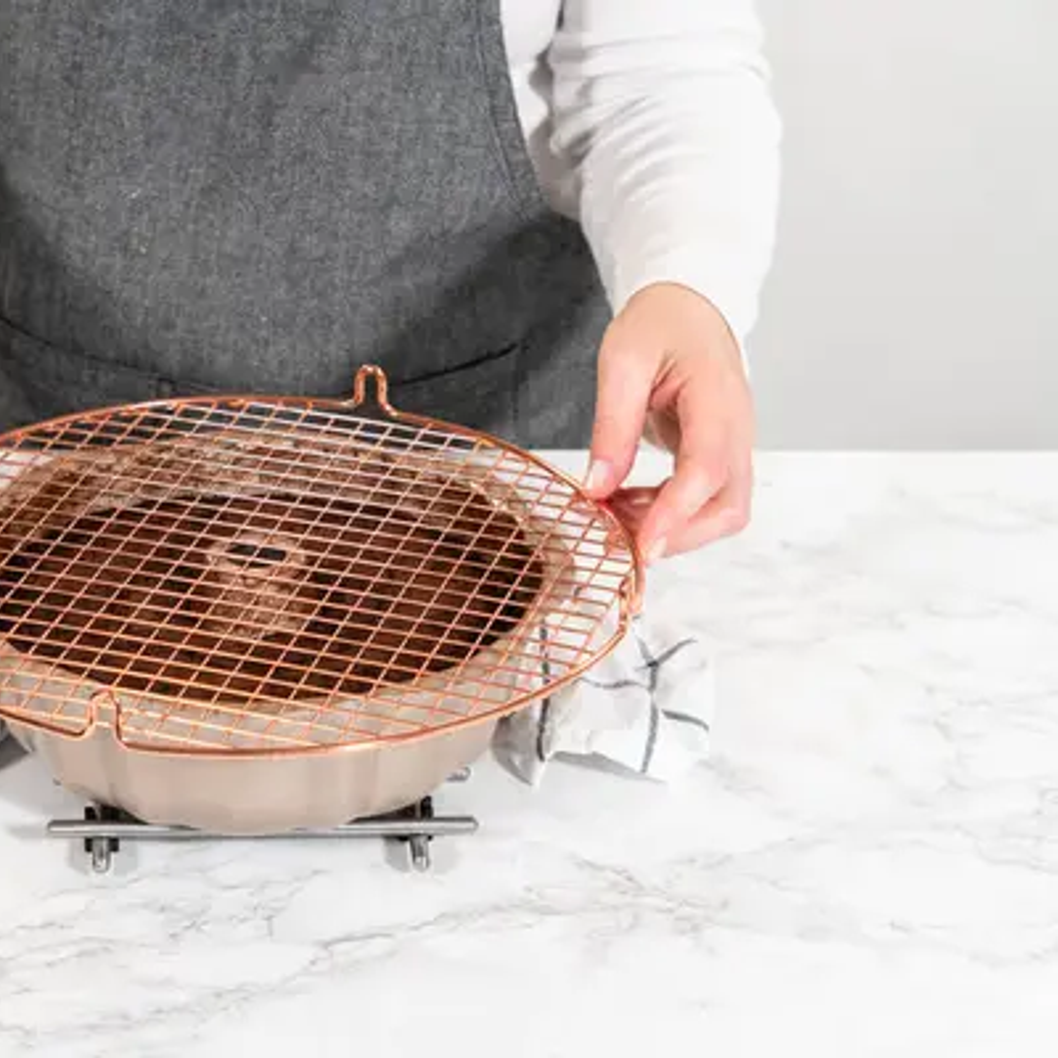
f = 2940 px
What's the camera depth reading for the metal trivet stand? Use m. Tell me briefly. 1.22 meters or so.
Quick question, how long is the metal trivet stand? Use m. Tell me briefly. Around 0.18 meters long.
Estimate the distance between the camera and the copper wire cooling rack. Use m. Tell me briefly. Looks like 1.20 meters.
